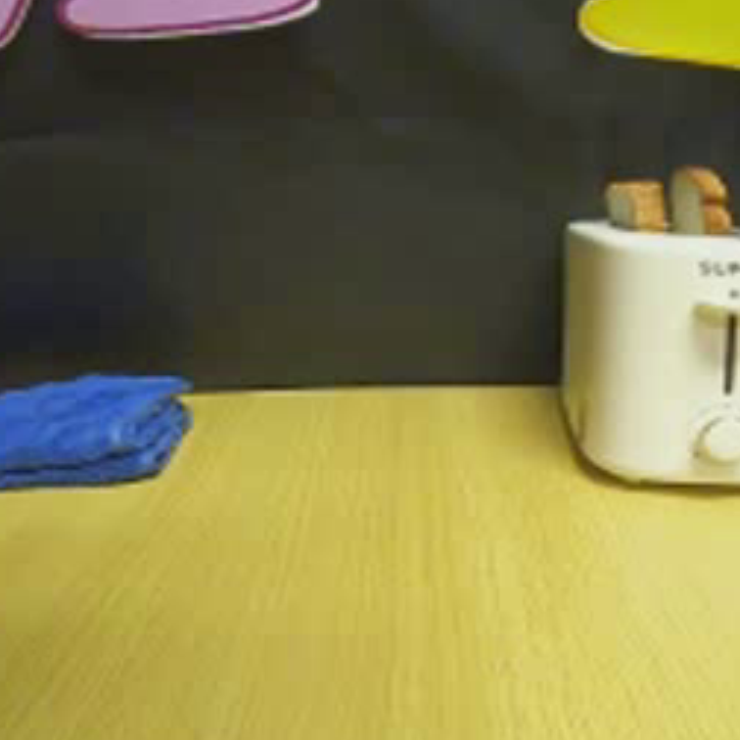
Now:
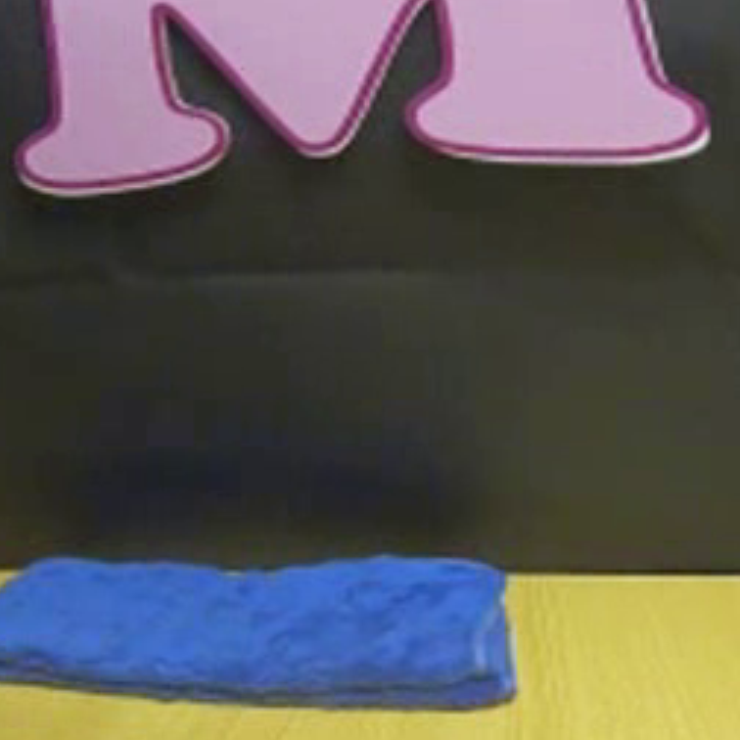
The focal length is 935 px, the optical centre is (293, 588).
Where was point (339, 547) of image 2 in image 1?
[45, 379]
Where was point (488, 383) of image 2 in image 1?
[151, 224]
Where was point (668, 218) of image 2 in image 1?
[301, 73]
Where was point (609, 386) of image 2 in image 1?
[258, 219]
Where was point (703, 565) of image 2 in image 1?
[375, 378]
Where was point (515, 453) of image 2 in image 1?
[183, 284]
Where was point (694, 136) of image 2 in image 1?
[305, 1]
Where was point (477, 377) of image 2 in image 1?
[141, 220]
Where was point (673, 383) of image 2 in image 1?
[317, 212]
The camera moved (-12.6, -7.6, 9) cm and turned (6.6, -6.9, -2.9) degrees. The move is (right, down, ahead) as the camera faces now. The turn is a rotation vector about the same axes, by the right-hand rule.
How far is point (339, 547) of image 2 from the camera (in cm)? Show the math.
Same point in image 1: (45, 379)
Lens distortion: too large to triangulate
Estimated depth ≈ 61.8 cm
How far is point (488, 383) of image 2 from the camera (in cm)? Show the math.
Same point in image 1: (151, 224)
Lens distortion: too large to triangulate
Estimated depth ≈ 53.6 cm
